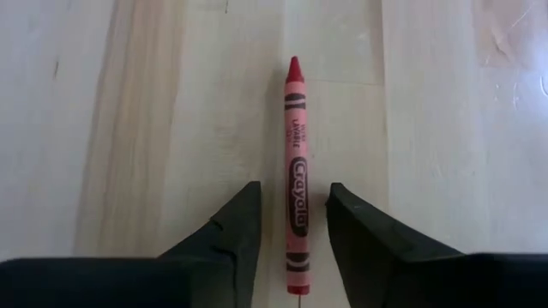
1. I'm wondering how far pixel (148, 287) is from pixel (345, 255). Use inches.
About 2.6 inches.
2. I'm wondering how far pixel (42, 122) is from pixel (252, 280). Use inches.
About 3.6 inches.
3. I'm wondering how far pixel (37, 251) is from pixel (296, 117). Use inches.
About 3.7 inches.
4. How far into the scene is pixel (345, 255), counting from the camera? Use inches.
About 3.4 inches.
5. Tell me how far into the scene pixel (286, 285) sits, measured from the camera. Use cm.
About 9.1 centimetres.
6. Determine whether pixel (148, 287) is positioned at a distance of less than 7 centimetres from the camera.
Yes.
